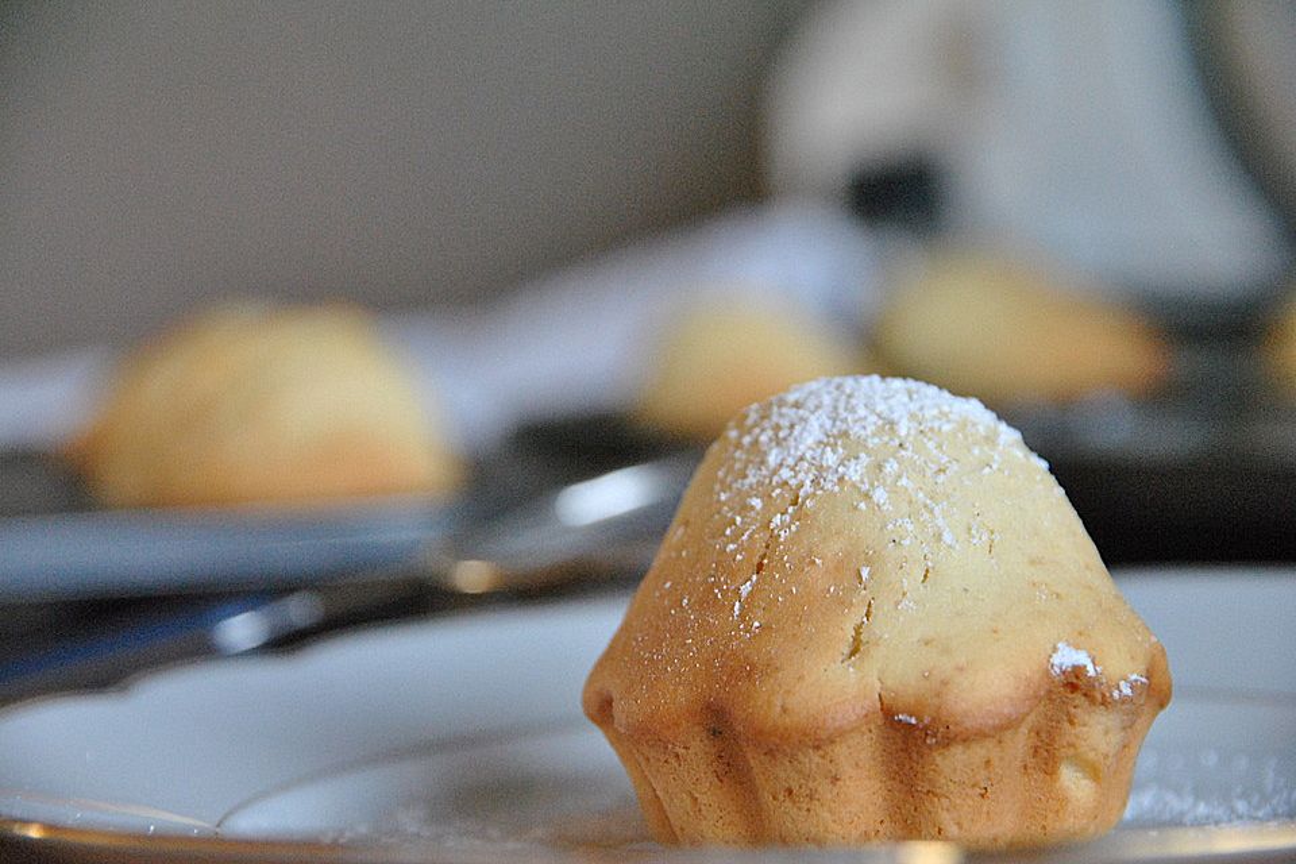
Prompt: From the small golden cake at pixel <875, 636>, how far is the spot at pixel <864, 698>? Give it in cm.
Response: ~0.8 centimeters

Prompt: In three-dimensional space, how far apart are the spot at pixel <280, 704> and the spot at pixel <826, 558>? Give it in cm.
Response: ~9.5 centimeters

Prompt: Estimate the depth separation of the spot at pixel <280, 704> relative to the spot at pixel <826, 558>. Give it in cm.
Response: Something like 5.5 centimeters.

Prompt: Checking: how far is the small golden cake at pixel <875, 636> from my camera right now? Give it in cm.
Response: 28.1 centimeters.

